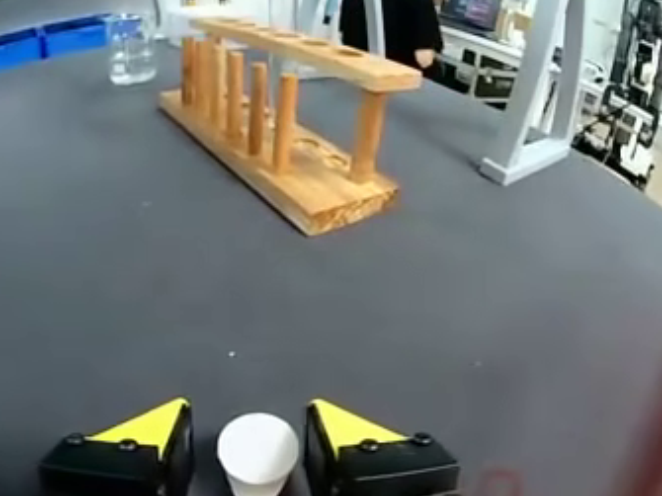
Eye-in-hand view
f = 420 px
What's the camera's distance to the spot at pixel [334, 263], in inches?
~8.1 in.
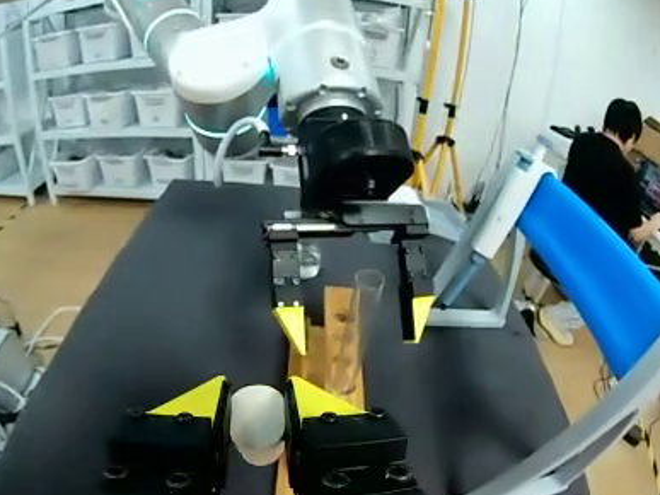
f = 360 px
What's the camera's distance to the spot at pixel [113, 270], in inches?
~19.7 in.
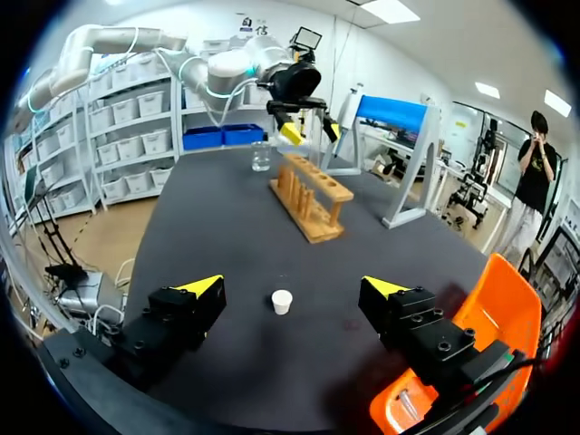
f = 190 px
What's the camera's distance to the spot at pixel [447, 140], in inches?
~153.4 in.
